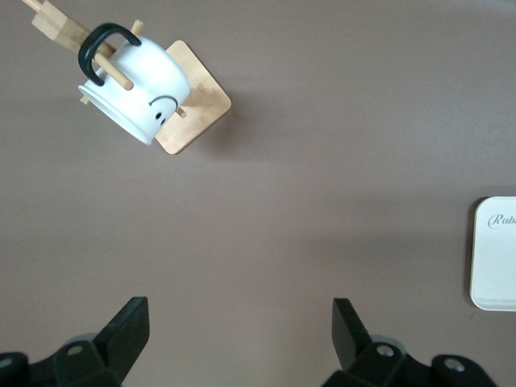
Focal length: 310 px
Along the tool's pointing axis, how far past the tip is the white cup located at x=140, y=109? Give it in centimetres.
17.8cm more.
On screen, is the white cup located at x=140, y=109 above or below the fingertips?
The white cup located at x=140, y=109 appears above the fingertips in the camera image.
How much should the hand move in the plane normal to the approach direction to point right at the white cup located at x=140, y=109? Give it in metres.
It's 0.117m left and 0.140m up.
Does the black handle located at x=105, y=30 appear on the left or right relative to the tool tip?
Left!
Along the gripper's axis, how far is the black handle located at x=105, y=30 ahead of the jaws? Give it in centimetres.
It's 14.8cm.
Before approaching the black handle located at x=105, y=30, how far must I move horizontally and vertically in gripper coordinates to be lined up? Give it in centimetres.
The gripper should go 13.8cm left and 20.8cm up.
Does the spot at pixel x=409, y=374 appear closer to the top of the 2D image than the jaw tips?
No.
